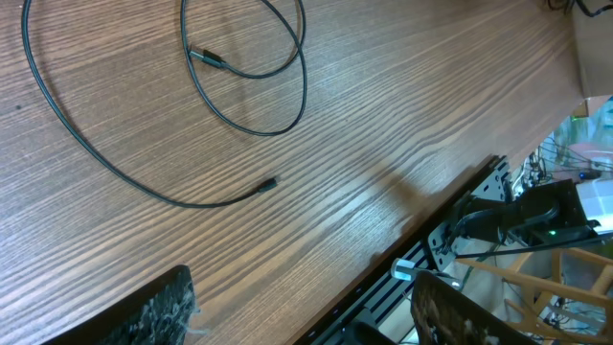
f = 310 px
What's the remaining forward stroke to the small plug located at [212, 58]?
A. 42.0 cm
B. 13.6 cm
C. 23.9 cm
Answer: C.
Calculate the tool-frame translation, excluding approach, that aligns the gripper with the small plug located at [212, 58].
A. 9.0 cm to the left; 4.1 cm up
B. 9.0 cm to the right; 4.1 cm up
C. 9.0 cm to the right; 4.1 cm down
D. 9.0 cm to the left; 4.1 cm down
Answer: A.
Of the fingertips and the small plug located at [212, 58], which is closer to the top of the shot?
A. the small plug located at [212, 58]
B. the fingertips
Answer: A.
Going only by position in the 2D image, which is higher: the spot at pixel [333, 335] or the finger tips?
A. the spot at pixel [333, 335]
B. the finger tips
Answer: B.
